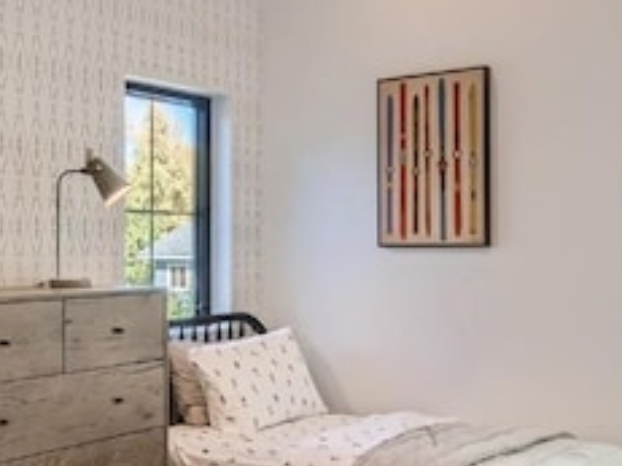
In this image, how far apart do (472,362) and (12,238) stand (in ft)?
7.26

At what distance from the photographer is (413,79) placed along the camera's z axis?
475cm

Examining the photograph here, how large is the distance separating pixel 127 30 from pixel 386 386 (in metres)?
2.18

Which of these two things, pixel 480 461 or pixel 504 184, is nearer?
pixel 480 461

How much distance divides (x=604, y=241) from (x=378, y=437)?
1295 millimetres

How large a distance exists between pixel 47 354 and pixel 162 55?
196 centimetres

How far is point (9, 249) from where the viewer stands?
150 inches

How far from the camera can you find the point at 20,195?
3862 millimetres

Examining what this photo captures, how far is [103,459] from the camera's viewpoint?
11.0 feet

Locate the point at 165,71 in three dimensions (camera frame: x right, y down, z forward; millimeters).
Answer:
(-729, -798, 4640)

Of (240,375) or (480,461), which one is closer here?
(480,461)

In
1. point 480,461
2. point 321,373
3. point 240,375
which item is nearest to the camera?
point 480,461

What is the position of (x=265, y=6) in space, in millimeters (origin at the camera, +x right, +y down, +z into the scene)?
(-269, -1258, 5300)

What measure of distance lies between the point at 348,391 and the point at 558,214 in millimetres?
1429

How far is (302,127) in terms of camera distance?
5148 mm

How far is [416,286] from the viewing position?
4.74 m

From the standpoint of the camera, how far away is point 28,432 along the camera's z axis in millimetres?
3066

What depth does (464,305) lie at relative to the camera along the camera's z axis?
15.0ft

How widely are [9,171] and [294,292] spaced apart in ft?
6.16

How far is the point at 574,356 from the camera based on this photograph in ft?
14.0

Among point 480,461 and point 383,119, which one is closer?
point 480,461

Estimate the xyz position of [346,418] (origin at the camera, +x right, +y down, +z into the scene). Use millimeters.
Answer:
(154, 875, 4440)

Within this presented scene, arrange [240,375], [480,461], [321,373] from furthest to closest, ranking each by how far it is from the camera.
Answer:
[321,373] → [240,375] → [480,461]
